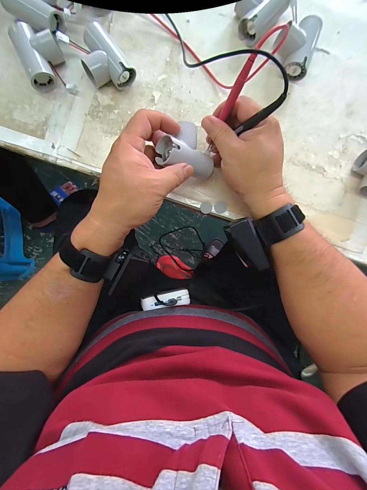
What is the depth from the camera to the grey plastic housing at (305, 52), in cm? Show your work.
Opposite edges: (313, 14), (290, 81)
Real span across the view: about 10.2 cm
Apparent span = sqrt((313 - 290)^2 + (81 - 14)^2) = 71 px
Focal length: about 230 px
Depth = focal length * real span / apparent span = 230 * 10.2 / 71 = 33.0 cm
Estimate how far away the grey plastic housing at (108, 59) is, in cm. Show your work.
Opposite edges: (86, 27), (131, 85)
Real span across the view: about 10.1 cm
Apparent span = sqrt((131 - 86)^2 + (85 - 27)^2) = 73 px
Depth = focal length * real span / apparent span = 230 * 10.1 / 73 = 31.8 cm
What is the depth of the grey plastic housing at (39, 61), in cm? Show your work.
Opposite edges: (18, 21), (51, 90)
Real span across the view: about 10.4 cm
Apparent span = sqrt((51 - 18)^2 + (90 - 21)^2) = 76 px
Depth = focal length * real span / apparent span = 230 * 10.4 / 76 = 31.5 cm
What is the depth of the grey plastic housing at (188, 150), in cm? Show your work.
Opposite edges: (155, 159), (213, 159)
Real span across the view: about 7.4 cm
Apparent span = 213 - 155 = 58 px
Depth = focal length * real span / apparent span = 230 * 7.4 / 58 = 29.3 cm
